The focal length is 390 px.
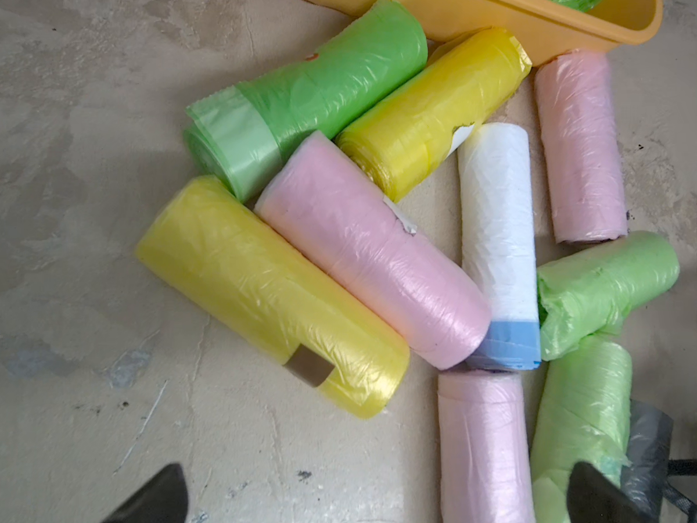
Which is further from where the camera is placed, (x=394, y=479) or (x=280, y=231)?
(x=394, y=479)

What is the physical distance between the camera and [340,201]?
0.18 m

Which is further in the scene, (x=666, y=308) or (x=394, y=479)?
(x=666, y=308)

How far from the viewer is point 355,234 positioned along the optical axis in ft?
0.61

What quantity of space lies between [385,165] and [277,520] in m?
0.18

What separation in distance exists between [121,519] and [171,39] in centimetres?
21.6

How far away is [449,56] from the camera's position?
235 millimetres

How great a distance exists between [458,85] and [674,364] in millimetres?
302

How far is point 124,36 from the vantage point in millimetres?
208

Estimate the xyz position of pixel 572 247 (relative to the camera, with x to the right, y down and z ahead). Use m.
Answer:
(0.176, -0.010, 0.290)

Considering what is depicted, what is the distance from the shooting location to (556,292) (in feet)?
0.75

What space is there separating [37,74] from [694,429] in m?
0.51

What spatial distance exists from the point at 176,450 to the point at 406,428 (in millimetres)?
120

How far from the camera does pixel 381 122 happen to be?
20.9 centimetres

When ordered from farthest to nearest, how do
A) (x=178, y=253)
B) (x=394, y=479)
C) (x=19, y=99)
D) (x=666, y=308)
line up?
(x=666, y=308) > (x=394, y=479) > (x=19, y=99) > (x=178, y=253)

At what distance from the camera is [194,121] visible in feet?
0.59

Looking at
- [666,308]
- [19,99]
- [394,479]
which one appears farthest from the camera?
[666,308]

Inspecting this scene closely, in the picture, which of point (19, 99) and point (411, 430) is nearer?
point (19, 99)

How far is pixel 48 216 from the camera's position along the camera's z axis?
18.6 cm

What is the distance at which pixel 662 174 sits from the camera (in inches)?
14.05

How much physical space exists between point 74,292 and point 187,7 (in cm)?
15.3

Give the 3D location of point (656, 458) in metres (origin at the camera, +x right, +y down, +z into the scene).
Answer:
(0.205, 0.122, 0.243)

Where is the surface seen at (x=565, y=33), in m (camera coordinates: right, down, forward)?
(0.144, -0.141, 0.245)
